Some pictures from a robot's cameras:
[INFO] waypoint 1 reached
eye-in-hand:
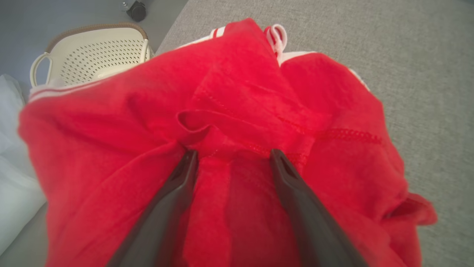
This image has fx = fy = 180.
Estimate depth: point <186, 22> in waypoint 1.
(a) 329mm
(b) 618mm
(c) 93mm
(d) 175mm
(d) 175mm
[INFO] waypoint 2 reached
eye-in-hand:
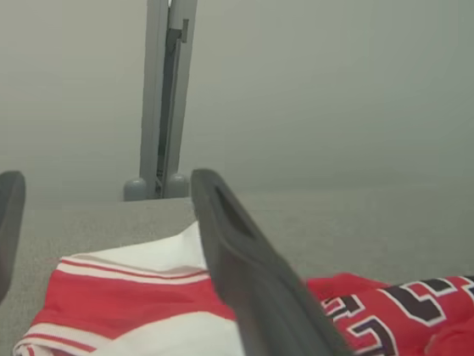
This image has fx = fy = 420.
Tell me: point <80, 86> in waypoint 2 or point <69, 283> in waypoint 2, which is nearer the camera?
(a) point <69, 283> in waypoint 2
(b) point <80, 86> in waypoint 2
(a) point <69, 283> in waypoint 2
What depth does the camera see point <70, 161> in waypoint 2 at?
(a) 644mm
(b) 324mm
(a) 644mm
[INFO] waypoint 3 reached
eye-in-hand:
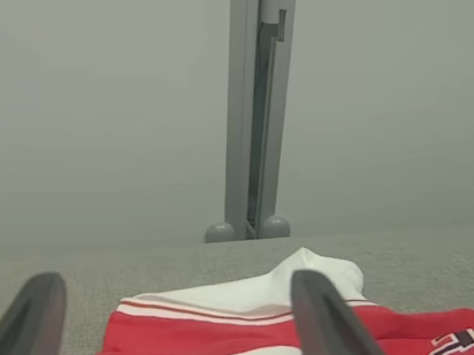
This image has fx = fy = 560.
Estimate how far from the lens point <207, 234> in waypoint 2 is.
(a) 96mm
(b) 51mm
(a) 96mm
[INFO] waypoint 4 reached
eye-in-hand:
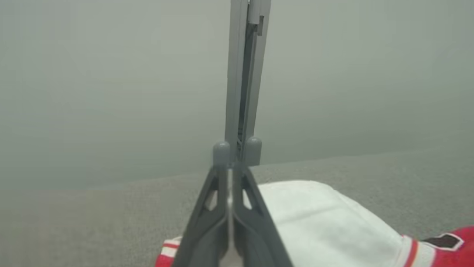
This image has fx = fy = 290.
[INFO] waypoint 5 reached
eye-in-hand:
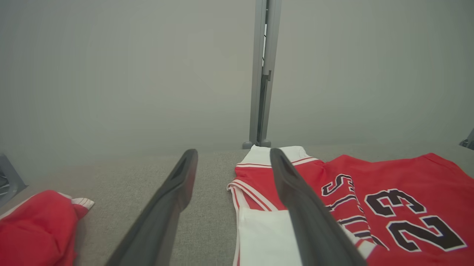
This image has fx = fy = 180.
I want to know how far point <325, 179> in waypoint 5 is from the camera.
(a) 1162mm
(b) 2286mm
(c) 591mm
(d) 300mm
(d) 300mm
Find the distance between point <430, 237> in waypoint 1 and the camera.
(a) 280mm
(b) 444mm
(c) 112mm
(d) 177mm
(c) 112mm
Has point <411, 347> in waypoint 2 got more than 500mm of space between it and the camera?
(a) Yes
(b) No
(b) No
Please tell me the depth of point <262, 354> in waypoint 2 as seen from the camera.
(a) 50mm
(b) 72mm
(b) 72mm
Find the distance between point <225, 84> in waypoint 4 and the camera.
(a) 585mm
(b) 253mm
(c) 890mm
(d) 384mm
(a) 585mm
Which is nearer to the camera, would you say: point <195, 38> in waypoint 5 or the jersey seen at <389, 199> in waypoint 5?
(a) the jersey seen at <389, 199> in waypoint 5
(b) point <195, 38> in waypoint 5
(a) the jersey seen at <389, 199> in waypoint 5
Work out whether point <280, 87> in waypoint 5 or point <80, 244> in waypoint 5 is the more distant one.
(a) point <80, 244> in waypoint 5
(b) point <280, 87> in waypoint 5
(b) point <280, 87> in waypoint 5
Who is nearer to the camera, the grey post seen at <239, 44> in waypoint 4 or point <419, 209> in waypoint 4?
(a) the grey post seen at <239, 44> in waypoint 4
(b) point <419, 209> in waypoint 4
(b) point <419, 209> in waypoint 4
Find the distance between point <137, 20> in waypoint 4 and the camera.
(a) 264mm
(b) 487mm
(b) 487mm
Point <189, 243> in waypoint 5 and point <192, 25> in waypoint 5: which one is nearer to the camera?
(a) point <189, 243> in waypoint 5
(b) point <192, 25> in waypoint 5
(a) point <189, 243> in waypoint 5
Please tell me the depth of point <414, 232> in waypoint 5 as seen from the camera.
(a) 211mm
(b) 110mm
(a) 211mm
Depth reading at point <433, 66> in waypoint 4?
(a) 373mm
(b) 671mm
(b) 671mm
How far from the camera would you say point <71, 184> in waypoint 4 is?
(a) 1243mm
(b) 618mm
(b) 618mm
